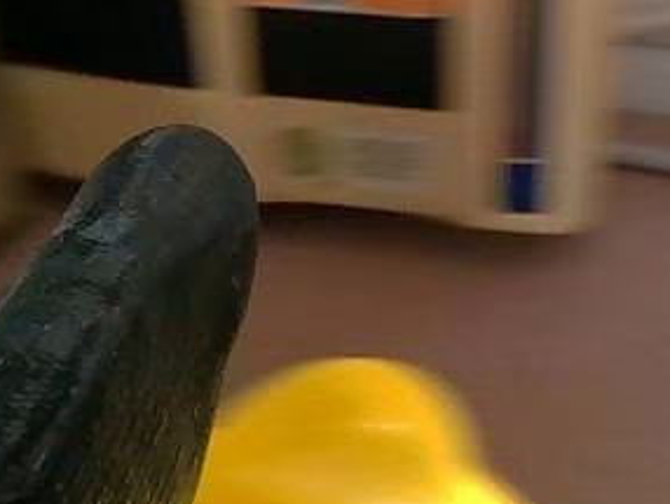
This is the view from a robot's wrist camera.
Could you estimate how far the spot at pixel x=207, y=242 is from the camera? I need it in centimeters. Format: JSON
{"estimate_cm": 8.8}
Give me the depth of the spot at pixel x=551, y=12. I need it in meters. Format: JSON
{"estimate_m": 0.283}
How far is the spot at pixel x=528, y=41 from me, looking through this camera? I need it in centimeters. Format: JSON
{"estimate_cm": 28.9}
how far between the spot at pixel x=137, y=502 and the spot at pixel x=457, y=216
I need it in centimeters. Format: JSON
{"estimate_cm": 26.3}
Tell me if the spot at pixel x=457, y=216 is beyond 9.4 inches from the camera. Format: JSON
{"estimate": true}
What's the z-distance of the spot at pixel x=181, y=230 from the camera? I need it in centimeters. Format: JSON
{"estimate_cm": 8.4}
